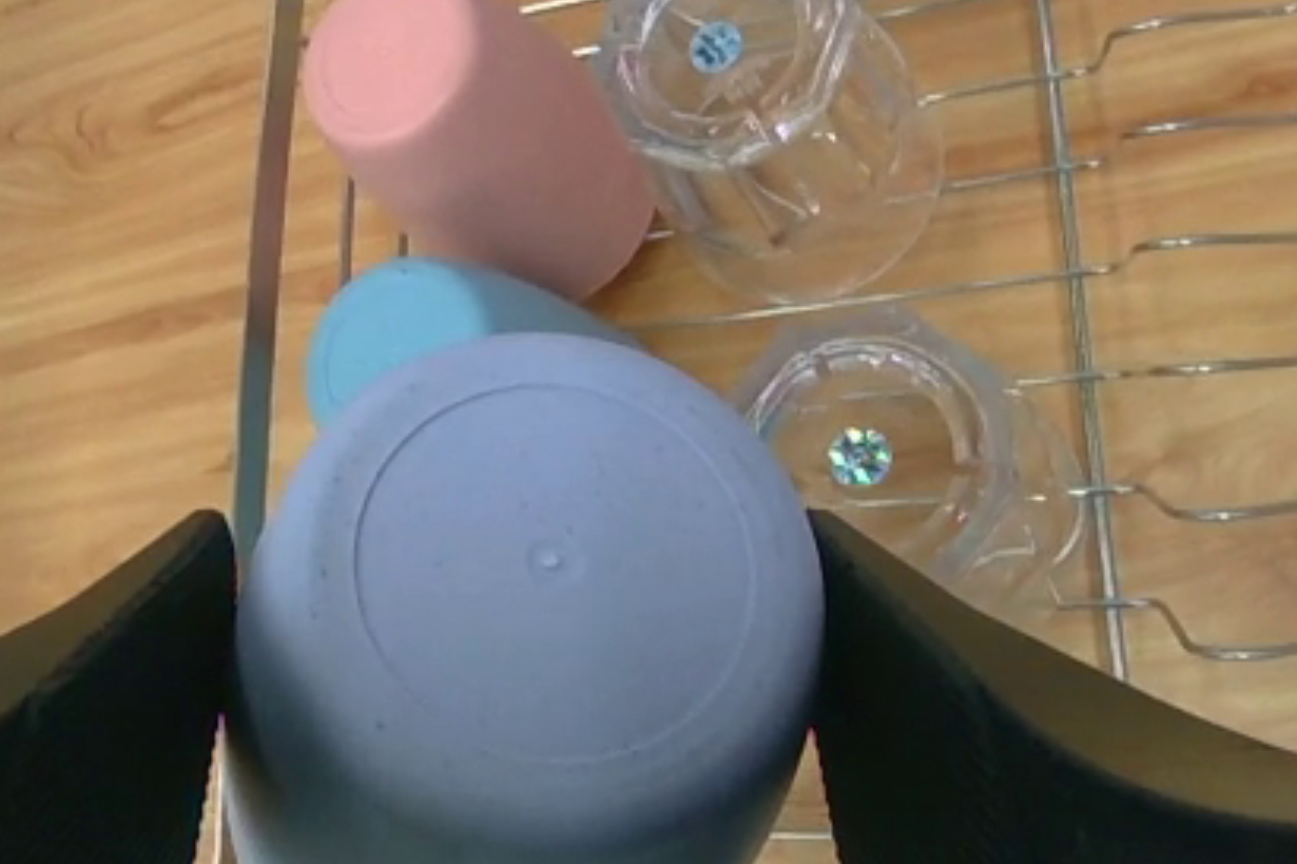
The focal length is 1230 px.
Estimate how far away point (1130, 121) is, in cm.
36.5
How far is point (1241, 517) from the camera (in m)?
0.329
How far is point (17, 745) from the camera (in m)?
0.082
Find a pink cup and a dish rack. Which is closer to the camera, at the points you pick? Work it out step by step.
Pink cup: at (453, 106), depth ≈ 30.2 cm
Dish rack: at (1225, 52), depth ≈ 35.9 cm
Depths: 30.2 < 35.9
Answer: pink cup
